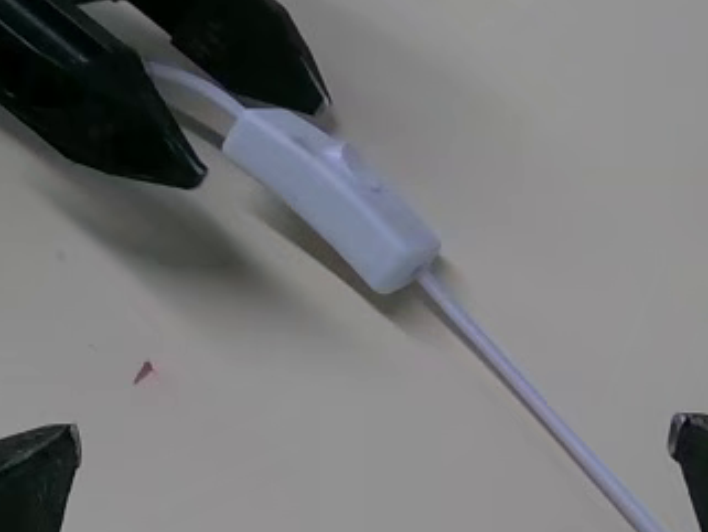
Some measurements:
**Between the spot at (x=365, y=151) and the spot at (x=501, y=307), what's closest to the camera?**
The spot at (x=501, y=307).

**Next, the distance between the spot at (x=526, y=444) and the spot at (x=376, y=332).**
4.8 centimeters.

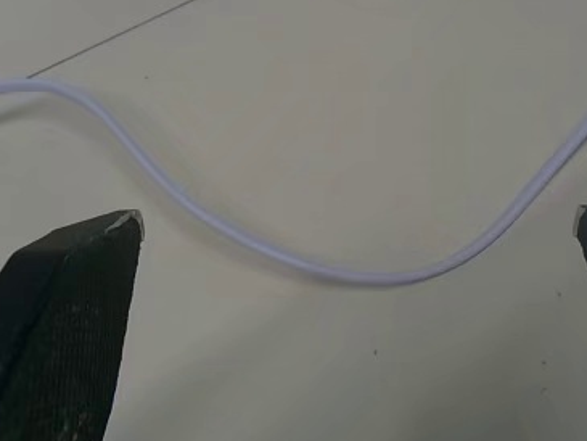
**Between the spot at (x=549, y=61) and the spot at (x=430, y=358), what's closest to the camera?**
The spot at (x=430, y=358).

**Next, the distance between the spot at (x=430, y=358) and the spot at (x=549, y=61).**
13.1 centimeters.

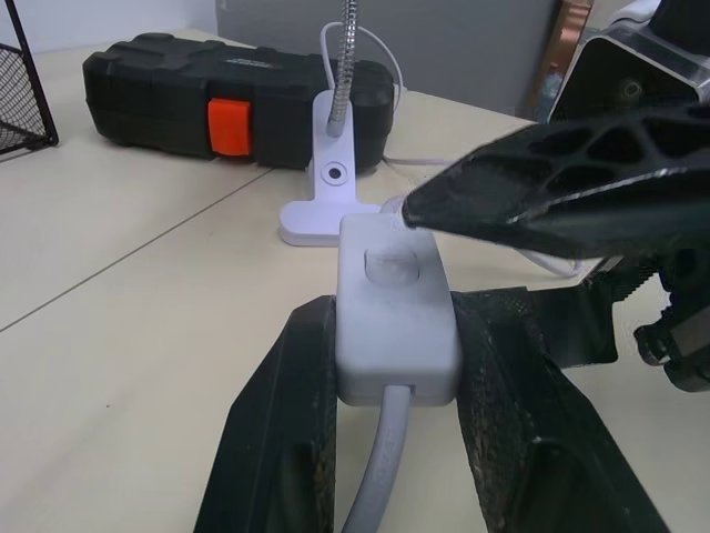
**Between the spot at (x=60, y=289) and the spot at (x=618, y=172), what's closest to the camera?**
The spot at (x=618, y=172).

**Next, the distance between the spot at (x=60, y=289) and the spot at (x=557, y=176).**
25.2 centimeters.

